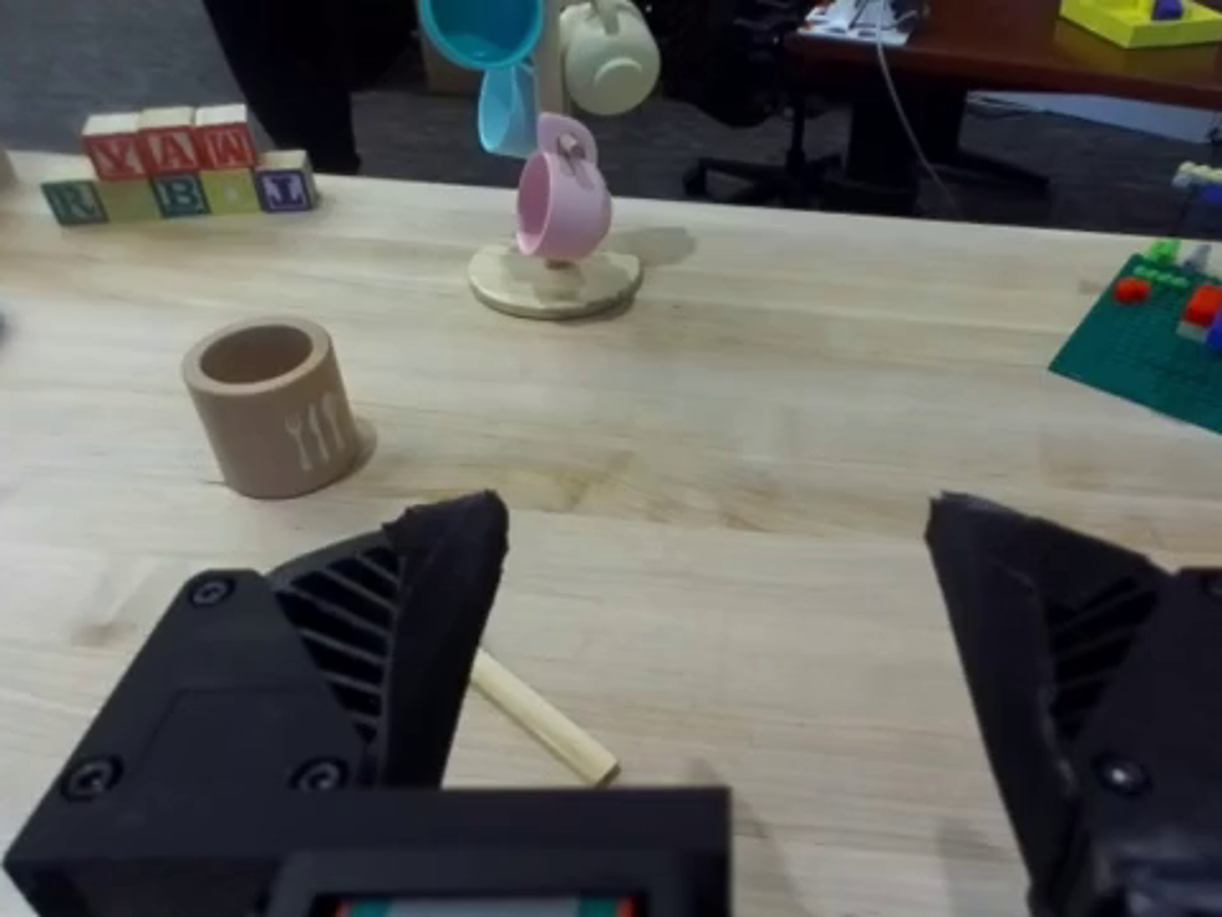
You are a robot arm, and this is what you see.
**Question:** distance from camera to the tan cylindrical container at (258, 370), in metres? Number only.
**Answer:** 0.414

